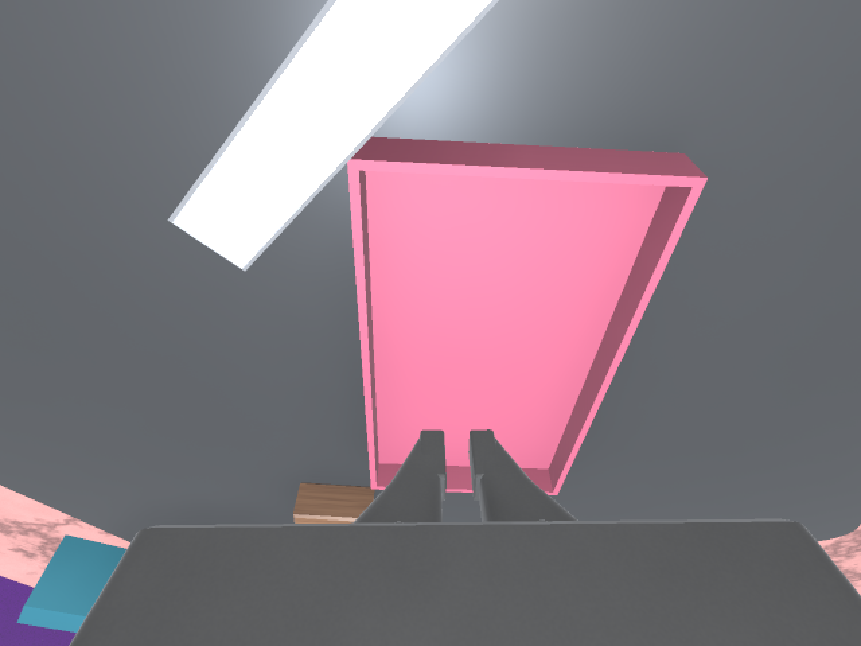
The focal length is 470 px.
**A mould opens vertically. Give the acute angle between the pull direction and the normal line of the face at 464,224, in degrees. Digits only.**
0

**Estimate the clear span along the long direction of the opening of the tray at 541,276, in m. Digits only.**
0.16

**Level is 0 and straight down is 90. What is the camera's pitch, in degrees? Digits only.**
48

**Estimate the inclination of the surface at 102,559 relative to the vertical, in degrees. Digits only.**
0

